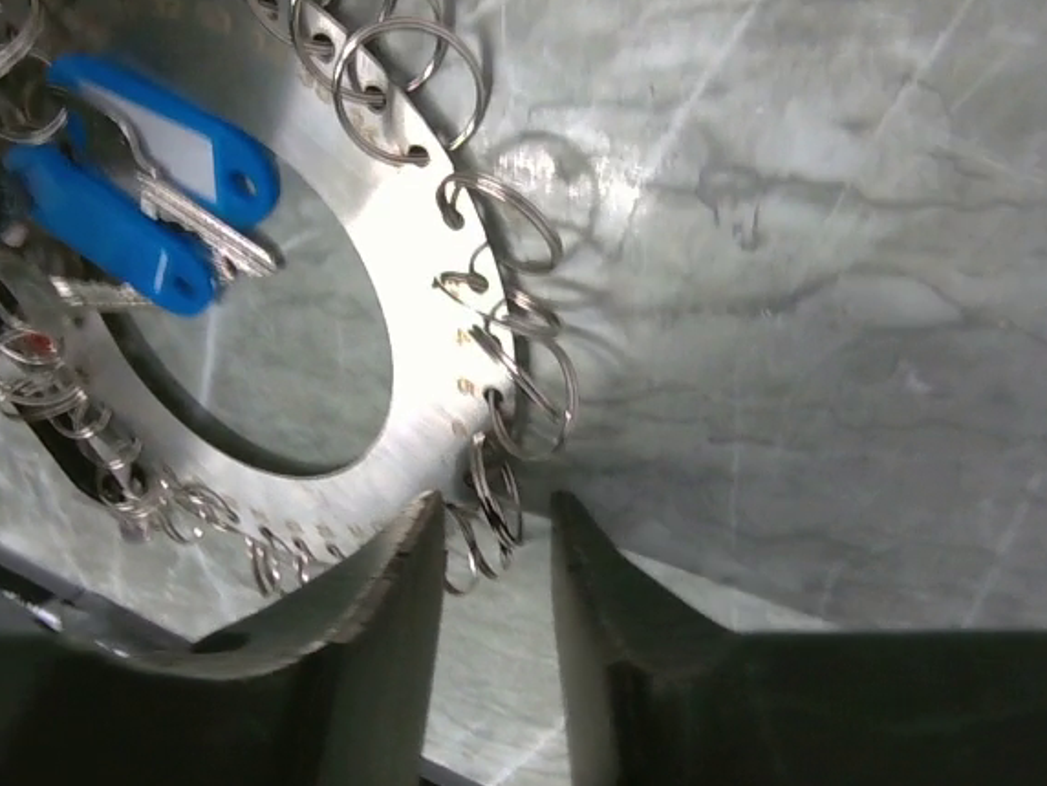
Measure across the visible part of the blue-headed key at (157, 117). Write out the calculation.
Real span ≈ 4.7 cm
Edge pixels: (73, 54), (273, 206)
Span in the image = sqrt((273 - 73)^2 + (206 - 54)^2) = 251 px
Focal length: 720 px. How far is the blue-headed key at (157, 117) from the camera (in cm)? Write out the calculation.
Distance from the camera = focal length * real span / span in the image = 720 * 4.7 / 251 = 13.5 cm
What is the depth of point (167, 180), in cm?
14.3
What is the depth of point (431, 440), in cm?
15.6
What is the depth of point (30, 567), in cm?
32.0
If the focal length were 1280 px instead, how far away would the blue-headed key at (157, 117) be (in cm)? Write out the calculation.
Distance from the camera = focal length * real span / span in the image = 1280 * 4.7 / 251 = 24.0 cm
